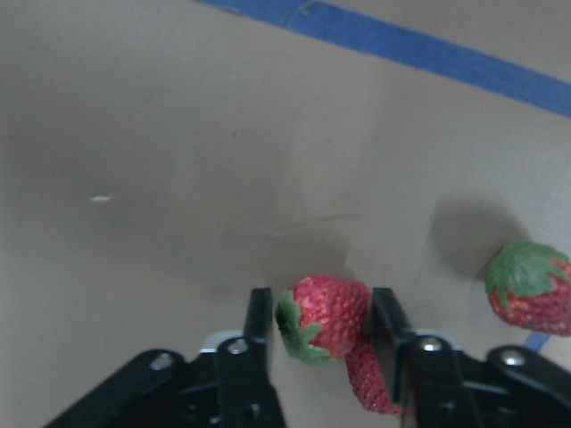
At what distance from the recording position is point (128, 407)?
3.48 inches

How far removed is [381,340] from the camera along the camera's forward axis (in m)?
0.14

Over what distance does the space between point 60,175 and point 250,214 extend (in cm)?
6.5

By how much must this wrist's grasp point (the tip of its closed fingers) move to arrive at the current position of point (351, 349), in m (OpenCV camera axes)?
(0.009, 0.010, -0.011)

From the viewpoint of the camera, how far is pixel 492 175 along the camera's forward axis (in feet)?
0.49

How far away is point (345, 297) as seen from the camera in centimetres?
14.4

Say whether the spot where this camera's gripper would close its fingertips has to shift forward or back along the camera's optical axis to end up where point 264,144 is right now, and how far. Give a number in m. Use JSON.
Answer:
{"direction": "back", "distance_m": 0.020}

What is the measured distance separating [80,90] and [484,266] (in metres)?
0.16

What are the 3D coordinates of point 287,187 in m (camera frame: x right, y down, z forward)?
(-0.002, -0.009, 0.147)

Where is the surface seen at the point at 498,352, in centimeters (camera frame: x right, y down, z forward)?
(5.3, 3.6, 10.8)

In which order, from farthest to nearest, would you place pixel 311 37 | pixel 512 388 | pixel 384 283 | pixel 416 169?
pixel 384 283 > pixel 416 169 > pixel 311 37 > pixel 512 388

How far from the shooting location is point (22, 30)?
0.392 feet

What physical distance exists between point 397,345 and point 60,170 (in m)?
0.12

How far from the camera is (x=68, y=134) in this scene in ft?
0.44

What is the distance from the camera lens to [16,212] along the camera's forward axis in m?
0.14

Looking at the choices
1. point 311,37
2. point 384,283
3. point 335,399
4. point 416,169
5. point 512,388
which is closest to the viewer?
point 512,388

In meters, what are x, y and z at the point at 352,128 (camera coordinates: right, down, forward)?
(0.020, -0.028, 0.139)

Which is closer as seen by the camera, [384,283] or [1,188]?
[1,188]

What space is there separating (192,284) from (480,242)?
0.11 meters

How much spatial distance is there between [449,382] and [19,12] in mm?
149

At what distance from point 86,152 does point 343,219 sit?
0.09 m

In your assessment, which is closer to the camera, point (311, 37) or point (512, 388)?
point (512, 388)

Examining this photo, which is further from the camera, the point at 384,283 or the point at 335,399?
the point at 335,399

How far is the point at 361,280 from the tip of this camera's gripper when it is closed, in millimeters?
21

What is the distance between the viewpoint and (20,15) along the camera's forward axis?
0.12 meters

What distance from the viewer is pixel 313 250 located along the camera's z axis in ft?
0.52

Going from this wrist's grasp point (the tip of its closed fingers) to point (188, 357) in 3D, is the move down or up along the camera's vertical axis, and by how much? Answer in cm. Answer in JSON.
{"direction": "down", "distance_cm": 2.3}
